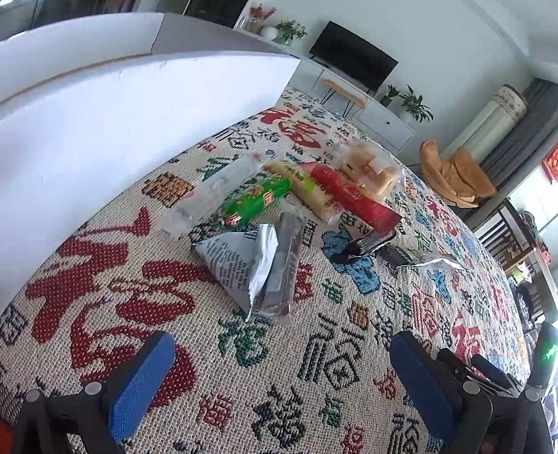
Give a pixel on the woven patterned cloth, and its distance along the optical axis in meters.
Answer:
(319, 389), 0.140 meters

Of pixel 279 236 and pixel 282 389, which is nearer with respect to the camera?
pixel 282 389

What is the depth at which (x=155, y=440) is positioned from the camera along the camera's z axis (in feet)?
0.27

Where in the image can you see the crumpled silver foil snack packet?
[241,264]

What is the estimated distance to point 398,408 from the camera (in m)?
0.15

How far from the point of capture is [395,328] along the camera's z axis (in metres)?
0.21

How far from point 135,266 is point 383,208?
22.8cm

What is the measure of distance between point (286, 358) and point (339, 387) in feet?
0.15

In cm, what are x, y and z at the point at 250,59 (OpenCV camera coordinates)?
(-2.8, -16.7, 21.2)

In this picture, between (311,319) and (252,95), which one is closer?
(311,319)

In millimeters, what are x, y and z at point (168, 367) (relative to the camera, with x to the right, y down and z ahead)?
(-49, 59, 91)

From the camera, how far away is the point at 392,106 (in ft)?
7.95

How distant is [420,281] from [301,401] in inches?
8.94

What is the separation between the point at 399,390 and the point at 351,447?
0.07m

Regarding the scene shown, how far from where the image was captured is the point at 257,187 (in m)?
0.21

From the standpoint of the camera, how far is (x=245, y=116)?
0.32 m

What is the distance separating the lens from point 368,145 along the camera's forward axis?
1.129ft

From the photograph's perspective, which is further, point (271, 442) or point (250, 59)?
point (250, 59)

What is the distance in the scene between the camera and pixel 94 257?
0.13 metres
